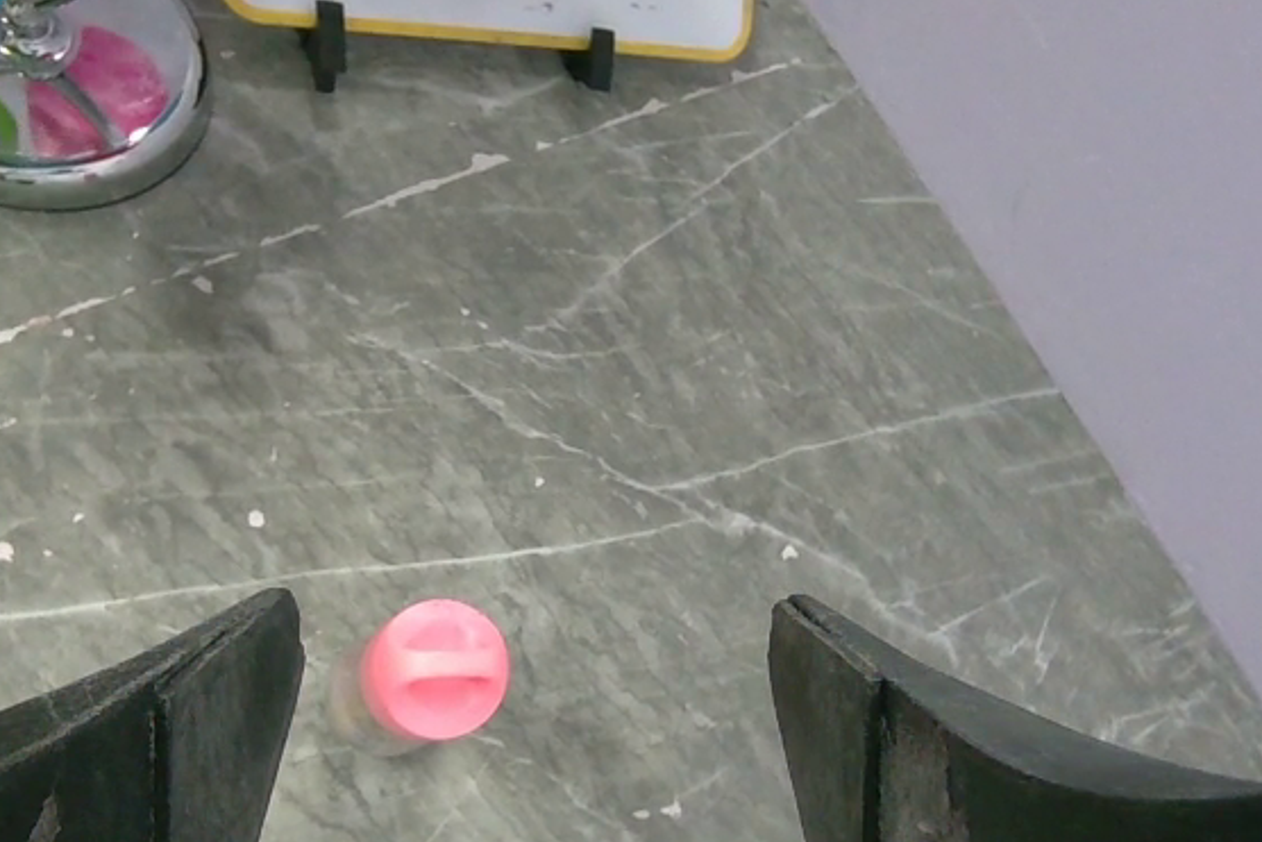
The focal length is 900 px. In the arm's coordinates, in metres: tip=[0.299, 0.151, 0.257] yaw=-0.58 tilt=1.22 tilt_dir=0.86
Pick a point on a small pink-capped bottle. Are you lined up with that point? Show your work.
Small pink-capped bottle: at (427, 679)
Spot straight below the gripper: (417, 679)
Gap right in the image ~ 0.004 m
Gap up in the image ~ 0.000 m
Image right, in the arm's axes = (cos(yaw), sin(yaw)) = (cos(-0.58), sin(-0.58)) = (0.836, -0.548)
Image up, in the arm's axes = (-sin(yaw), cos(yaw)) = (0.548, 0.836)
Move = gap right * image right + gap up * image up = 0.004 * (0.836, -0.548) + 0.000 * (0.548, 0.836) = (0.003, -0.002) m
Goal = tip + move = (0.299, 0.151) + (0.003, -0.002) = (0.302, 0.149) m
Distance to move = sqrt(0.003**2 + (-0.002)**2) = 0.004 m
Lined up (within 0.02 m)? 0.004 < 0.02, so yes
